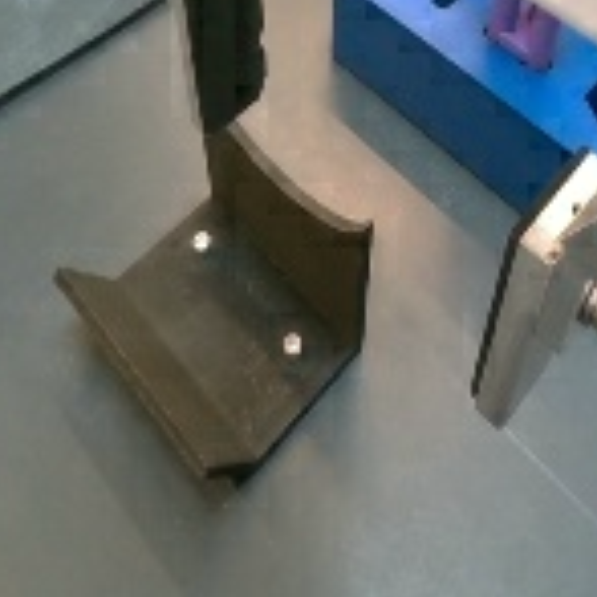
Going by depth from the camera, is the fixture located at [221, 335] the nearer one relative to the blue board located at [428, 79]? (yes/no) Yes
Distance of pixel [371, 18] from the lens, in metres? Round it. 0.41
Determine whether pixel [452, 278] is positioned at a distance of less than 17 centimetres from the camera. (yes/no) No
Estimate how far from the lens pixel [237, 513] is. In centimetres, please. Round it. 30
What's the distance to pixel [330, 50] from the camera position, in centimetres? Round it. 46
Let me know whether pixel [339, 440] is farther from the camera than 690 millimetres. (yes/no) No
